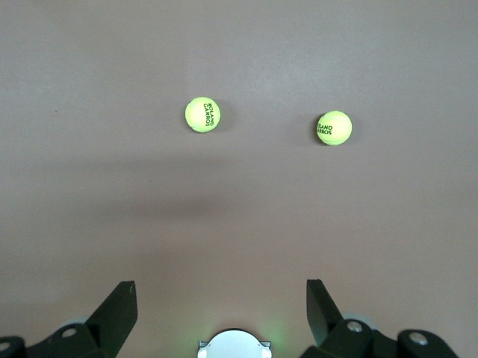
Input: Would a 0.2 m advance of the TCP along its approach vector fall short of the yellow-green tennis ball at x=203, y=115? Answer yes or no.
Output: Yes
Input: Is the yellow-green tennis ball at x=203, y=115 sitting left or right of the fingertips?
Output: left
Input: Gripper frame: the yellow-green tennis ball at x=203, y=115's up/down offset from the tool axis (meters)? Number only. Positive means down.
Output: -0.138
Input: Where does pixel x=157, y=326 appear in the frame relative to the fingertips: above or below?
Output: Below
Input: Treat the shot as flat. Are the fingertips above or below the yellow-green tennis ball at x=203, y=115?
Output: Below
